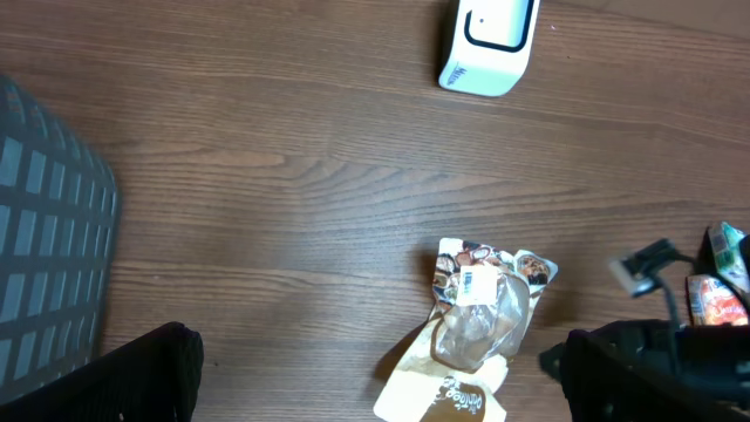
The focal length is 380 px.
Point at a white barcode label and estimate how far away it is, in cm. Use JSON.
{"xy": [477, 283], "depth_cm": 38.7}
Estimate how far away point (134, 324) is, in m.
0.37
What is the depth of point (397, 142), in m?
0.44
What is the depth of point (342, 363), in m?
0.40
